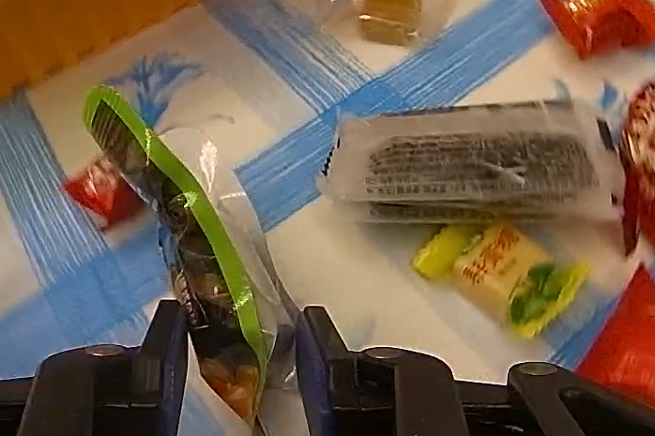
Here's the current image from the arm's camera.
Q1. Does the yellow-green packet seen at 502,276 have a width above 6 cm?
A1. No

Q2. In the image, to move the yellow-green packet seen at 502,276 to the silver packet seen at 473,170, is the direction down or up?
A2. up

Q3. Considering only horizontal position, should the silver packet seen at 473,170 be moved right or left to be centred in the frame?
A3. left

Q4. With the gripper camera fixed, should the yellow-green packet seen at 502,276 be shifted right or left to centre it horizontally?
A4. left

